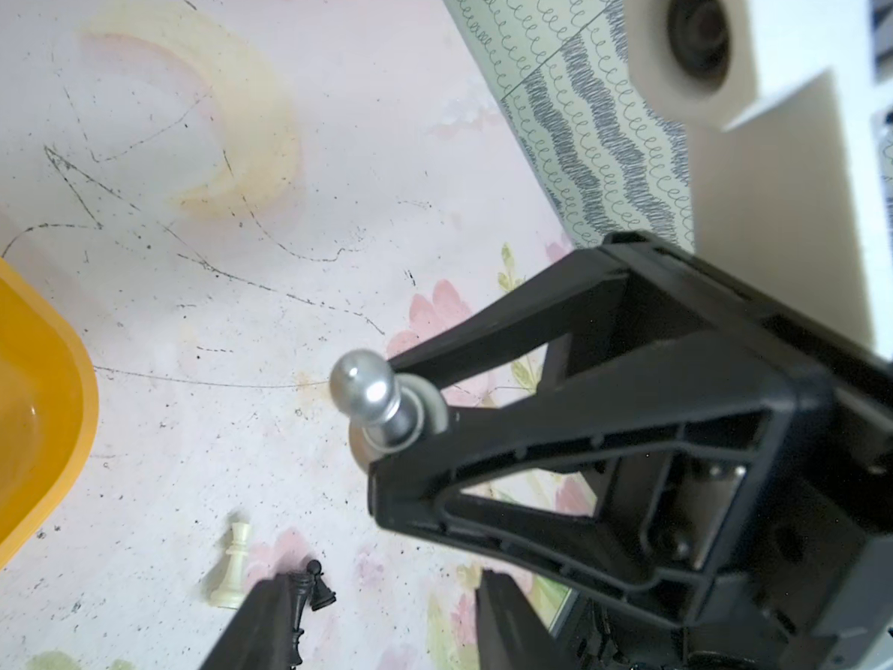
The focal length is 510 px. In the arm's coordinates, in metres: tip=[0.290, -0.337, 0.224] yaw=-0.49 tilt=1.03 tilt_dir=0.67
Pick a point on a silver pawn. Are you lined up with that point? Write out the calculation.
Silver pawn: at (380, 400)
Spot straight below the gripper: (155, 585)
Offset right in the picture ≈ -0.007 m, after correcting for the viewing angle (in raw pixels, the point is right of the landing spot)
Offset up in the picture ≈ 0.034 m
Picture right, in the arm's axes = (cos(yaw), sin(yaw)) = (cos(-0.49), sin(-0.49)) = (0.882, -0.471)
Picture up, in the arm's axes = (-sin(yaw), cos(yaw)) = (0.471, 0.882)
Move = offset right × picture right + offset up × picture up = -0.007 × (0.882, -0.471) + 0.034 × (0.471, 0.882) = (0.010, 0.033) m
Target = tip + move = (0.290, -0.337) + (0.010, 0.033) = (0.300, -0.304) m
Length of the move = √(0.010² + 0.033²) = 0.034 m
Lined up (within 0.02 m)? 0.034 ≥ 0.02, so no
